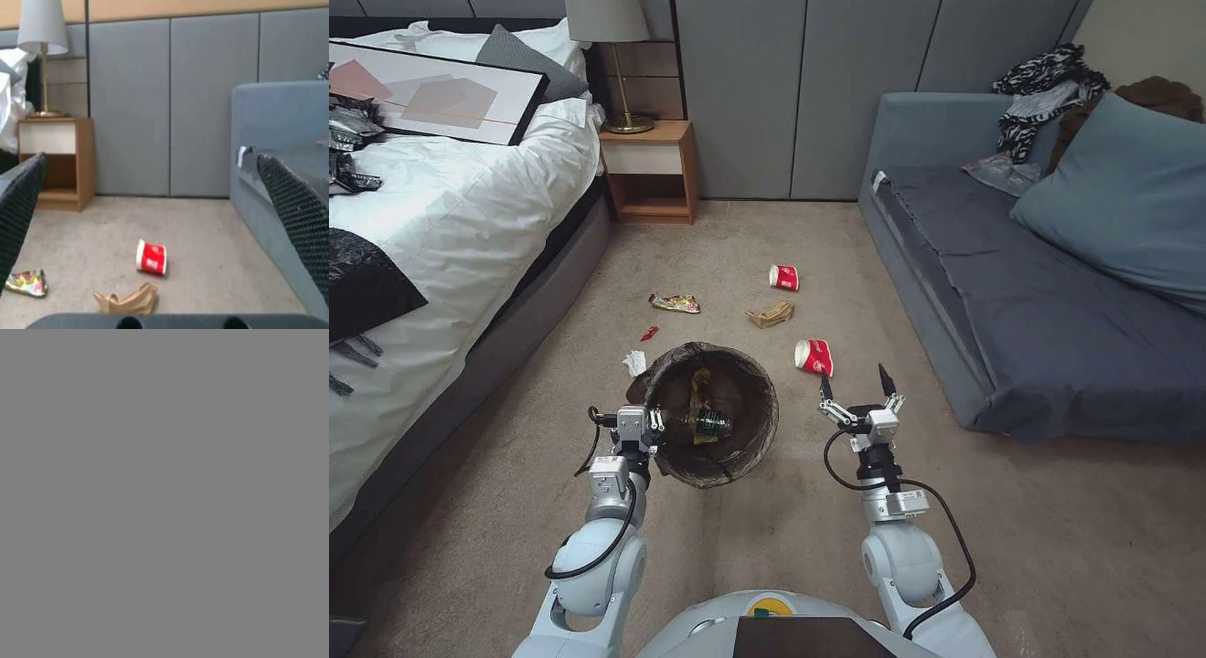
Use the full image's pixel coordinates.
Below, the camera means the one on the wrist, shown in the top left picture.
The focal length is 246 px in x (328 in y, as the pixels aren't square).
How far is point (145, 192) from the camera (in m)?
1.712
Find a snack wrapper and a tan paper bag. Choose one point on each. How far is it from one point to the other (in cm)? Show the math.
Snack wrapper: pixel (26, 283), depth ~ 80.4 cm
Tan paper bag: pixel (127, 300), depth ~ 64.7 cm
Offset in the image plane ~ 33.6 cm
Depth offset = 80.4 - 64.7 = 15.7 cm
Total distance = sqrt(offset in the image plane**2 + depth offset**2) = sqrt(33.6**2 + 15.7**2) = 37.1 cm
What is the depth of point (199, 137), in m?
1.611
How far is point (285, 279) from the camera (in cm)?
83.3
